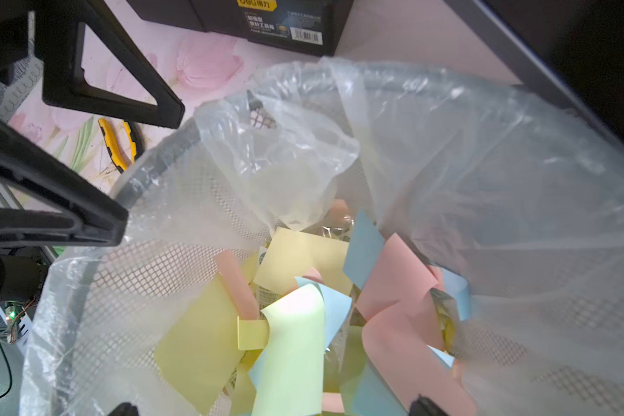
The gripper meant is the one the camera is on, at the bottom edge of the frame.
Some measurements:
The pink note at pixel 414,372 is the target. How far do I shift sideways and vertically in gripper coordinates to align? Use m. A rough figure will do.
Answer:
In gripper coordinates, pointing the fingers straight at the pink note at pixel 414,372 calls for a shift of 0.09 m to the right and 0.07 m down.
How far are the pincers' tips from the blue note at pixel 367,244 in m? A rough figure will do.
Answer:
Right now, the blue note at pixel 367,244 is 0.15 m from the gripper tips.
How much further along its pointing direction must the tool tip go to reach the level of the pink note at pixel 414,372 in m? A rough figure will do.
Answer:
The approach depth from the fingertips to the pink note at pixel 414,372 is about 0.08 m.
